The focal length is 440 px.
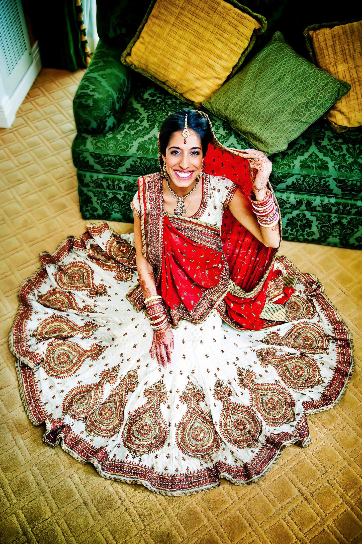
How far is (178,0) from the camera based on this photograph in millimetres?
2312

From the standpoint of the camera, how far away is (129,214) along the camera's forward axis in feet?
8.37

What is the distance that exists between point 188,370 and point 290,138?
1270 mm

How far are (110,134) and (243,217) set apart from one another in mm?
1012

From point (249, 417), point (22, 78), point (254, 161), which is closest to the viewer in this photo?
point (254, 161)

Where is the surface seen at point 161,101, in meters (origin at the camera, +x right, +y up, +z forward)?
(-0.11, 0.97, 2.49)

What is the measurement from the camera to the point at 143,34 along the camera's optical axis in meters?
2.39

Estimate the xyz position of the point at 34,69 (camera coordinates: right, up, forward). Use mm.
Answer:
(-1131, 1562, 3385)

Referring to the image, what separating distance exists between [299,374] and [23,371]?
1.22 meters

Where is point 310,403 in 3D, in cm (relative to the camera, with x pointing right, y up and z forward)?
(55, -56, 188)

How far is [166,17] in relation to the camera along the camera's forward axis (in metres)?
2.33

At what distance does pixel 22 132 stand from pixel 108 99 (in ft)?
3.46

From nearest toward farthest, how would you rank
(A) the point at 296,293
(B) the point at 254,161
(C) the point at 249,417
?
(B) the point at 254,161
(C) the point at 249,417
(A) the point at 296,293

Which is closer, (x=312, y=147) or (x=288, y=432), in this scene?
(x=288, y=432)

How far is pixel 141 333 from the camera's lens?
6.29 feet

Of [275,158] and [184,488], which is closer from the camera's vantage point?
[184,488]

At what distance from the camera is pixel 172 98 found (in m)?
2.52

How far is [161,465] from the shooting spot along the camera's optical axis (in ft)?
5.51

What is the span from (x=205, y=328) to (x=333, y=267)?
99cm

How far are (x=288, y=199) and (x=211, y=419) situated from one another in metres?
1.23

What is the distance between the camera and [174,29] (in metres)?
2.33

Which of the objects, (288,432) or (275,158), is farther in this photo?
(275,158)

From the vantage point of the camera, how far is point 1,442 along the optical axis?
1.79m
